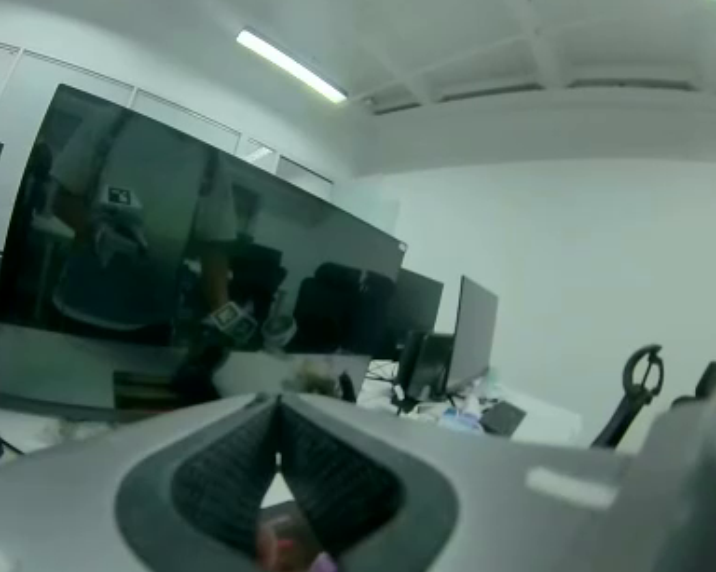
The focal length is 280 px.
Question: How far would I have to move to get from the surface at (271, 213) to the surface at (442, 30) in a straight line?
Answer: 3148 millimeters.

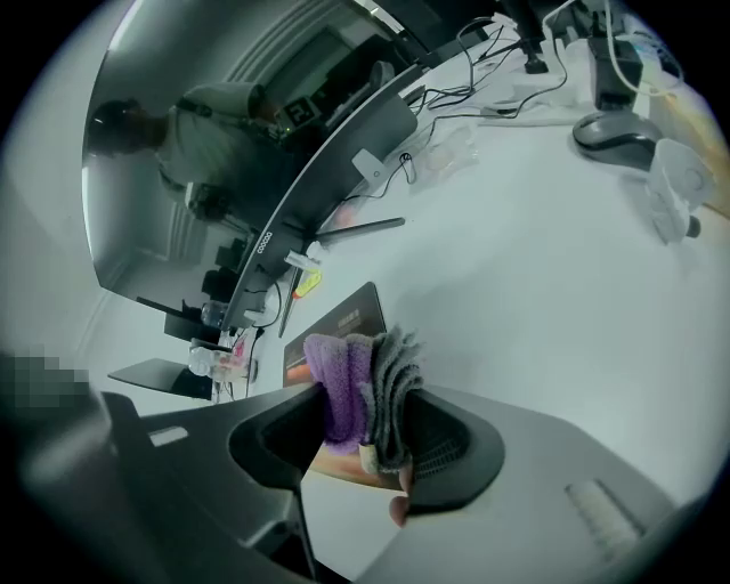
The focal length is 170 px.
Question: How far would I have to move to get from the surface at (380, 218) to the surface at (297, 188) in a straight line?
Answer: 118 millimeters.

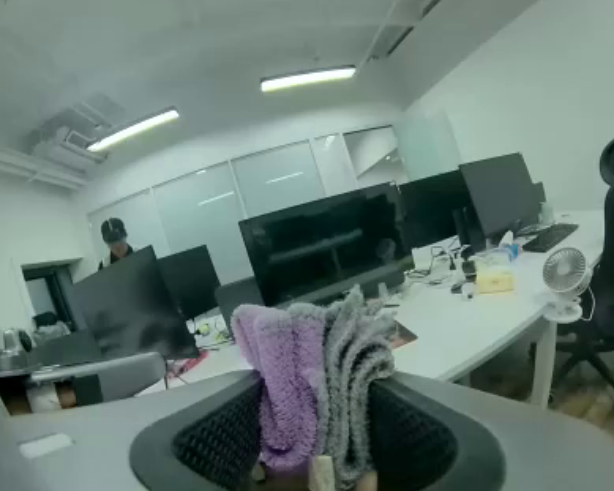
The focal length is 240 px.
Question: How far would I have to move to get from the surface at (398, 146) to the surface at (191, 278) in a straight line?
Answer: 3774 millimeters.

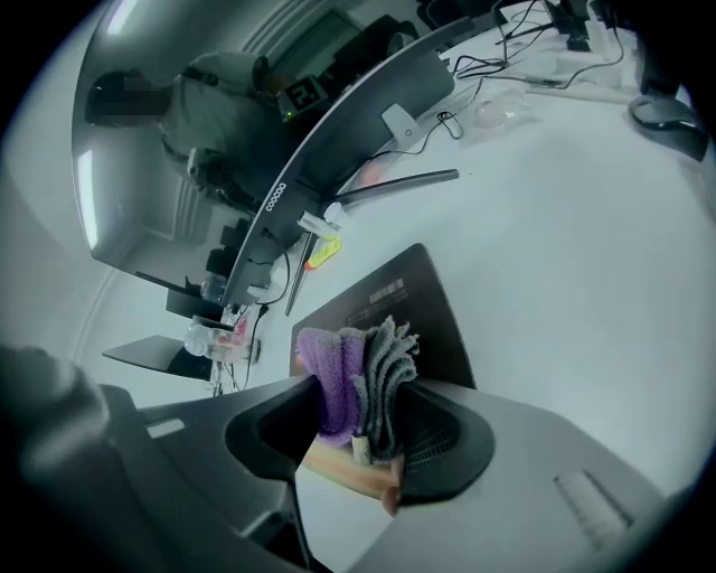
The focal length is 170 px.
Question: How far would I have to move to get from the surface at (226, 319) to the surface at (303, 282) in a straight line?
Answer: 917 millimeters.

